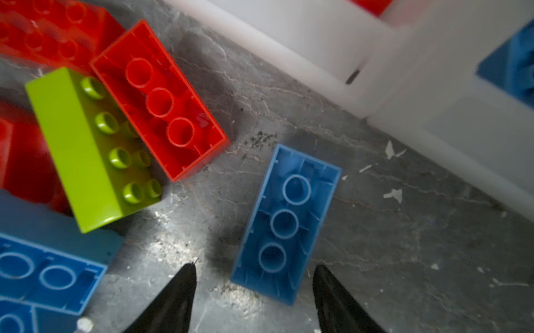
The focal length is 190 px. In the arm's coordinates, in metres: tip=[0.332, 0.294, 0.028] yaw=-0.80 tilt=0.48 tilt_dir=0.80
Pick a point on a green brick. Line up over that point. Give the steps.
Green brick: at (89, 147)
Where the gripper would land: (253, 273)
Gap right in the image: about -0.068 m
Gap up in the image: about 0.058 m
Image right, in the arm's axes = (cos(yaw), sin(yaw)) = (cos(-0.80), sin(-0.80)) = (0.697, -0.717)
Image up, in the arm's axes = (-sin(yaw), cos(yaw)) = (0.717, 0.697)
Move = gap right * image right + gap up * image up = -0.068 * (0.697, -0.717) + 0.058 * (0.717, 0.697) = (-0.006, 0.089) m
Target = tip + move = (0.332, 0.294) + (-0.006, 0.089) = (0.326, 0.383) m
Length of the move = sqrt((-0.006)^2 + 0.089^2) = 0.089 m
Lined up before the move (within 0.02 m)? 0.089 >= 0.02, so no
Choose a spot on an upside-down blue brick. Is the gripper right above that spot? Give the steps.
Upside-down blue brick: at (284, 222)
Where the gripper would land: (253, 273)
Gap right in the image: about 0.015 m
Gap up in the image: about 0.024 m
Image right, in the arm's axes = (cos(yaw), sin(yaw)) = (cos(-0.80), sin(-0.80)) = (0.697, -0.717)
Image up, in the arm's axes = (-sin(yaw), cos(yaw)) = (0.717, 0.697)
Move = gap right * image right + gap up * image up = 0.015 * (0.697, -0.717) + 0.024 * (0.717, 0.697) = (0.028, 0.006) m
Target = tip + move = (0.332, 0.294) + (0.028, 0.006) = (0.360, 0.300) m
Length of the move = sqrt(0.028^2 + 0.006^2) = 0.029 m
Lined up (within 0.02 m)? 0.029 >= 0.02, so no
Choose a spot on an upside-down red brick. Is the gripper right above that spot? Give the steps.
Upside-down red brick: at (158, 100)
Where the gripper would land: (253, 273)
Gap right in the image: about -0.045 m
Gap up in the image: about 0.080 m
Image right, in the arm's axes = (cos(yaw), sin(yaw)) = (cos(-0.80), sin(-0.80)) = (0.697, -0.717)
Image up, in the arm's axes = (-sin(yaw), cos(yaw)) = (0.717, 0.697)
Move = gap right * image right + gap up * image up = -0.045 * (0.697, -0.717) + 0.080 * (0.717, 0.697) = (0.026, 0.088) m
Target = tip + move = (0.332, 0.294) + (0.026, 0.088) = (0.358, 0.382) m
Length of the move = sqrt(0.026^2 + 0.088^2) = 0.092 m
Lined up (within 0.02 m)? 0.092 >= 0.02, so no
